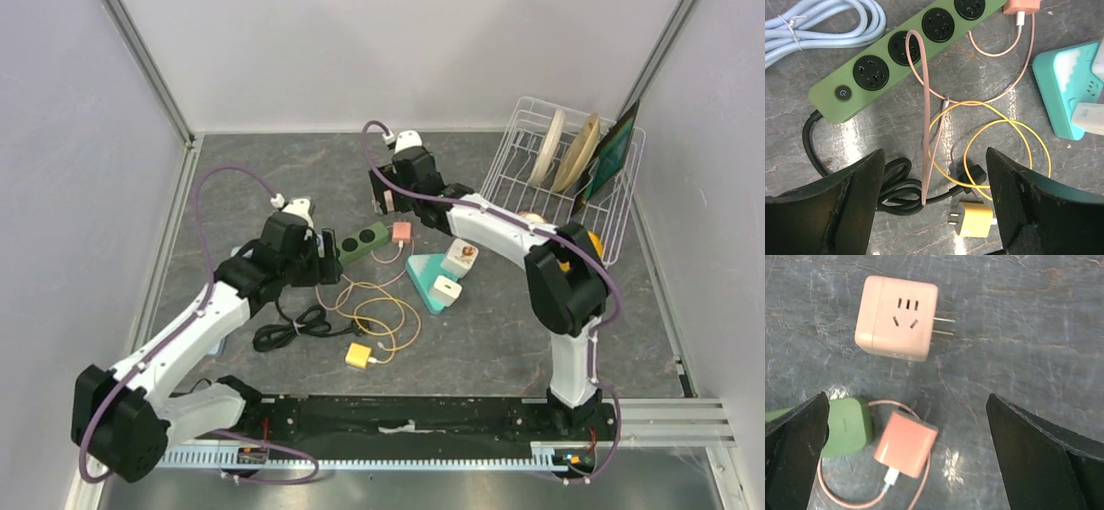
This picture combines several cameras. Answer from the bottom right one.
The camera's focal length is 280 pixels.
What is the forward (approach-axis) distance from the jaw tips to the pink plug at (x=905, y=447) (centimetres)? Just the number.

1.6

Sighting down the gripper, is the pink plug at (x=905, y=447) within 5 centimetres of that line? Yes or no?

no

